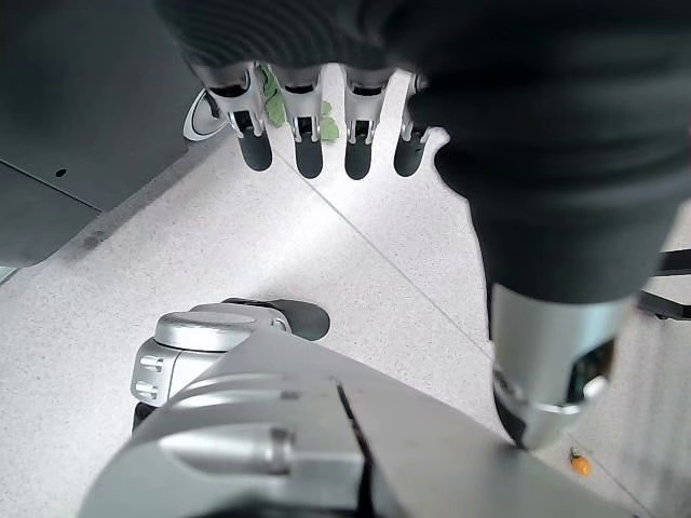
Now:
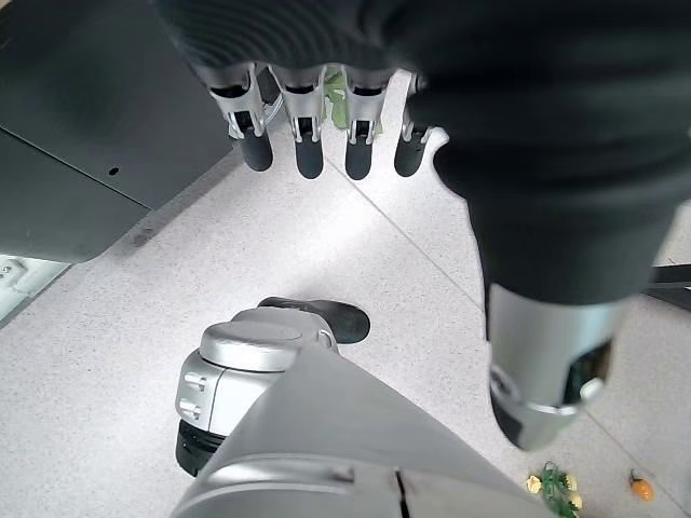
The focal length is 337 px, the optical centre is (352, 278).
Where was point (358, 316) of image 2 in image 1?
[318, 314]
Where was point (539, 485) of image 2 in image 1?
hidden
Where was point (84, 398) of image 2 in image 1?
[34, 407]
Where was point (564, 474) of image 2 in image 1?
hidden
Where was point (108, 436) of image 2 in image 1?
[60, 445]
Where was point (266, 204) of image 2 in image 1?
[224, 206]
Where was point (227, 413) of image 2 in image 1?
hidden
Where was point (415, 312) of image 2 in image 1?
[373, 309]
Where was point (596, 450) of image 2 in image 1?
hidden
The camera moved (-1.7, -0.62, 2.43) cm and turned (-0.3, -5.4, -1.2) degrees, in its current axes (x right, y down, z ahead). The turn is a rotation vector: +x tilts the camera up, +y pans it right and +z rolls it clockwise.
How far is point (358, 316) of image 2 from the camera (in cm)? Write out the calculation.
Match in image 1: (318, 314)
Lens distortion: small
Without the rotation = (318, 314) rotated by (0.3, 5.4, 1.2) degrees = (349, 312)
Disparity in x = 349 - 358 = -9 px, too small to triangulate
Depth ~ 64.5 cm
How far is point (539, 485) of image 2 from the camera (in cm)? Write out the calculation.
Match in image 1: hidden, so can't triangulate
Depth ~ 61.2 cm
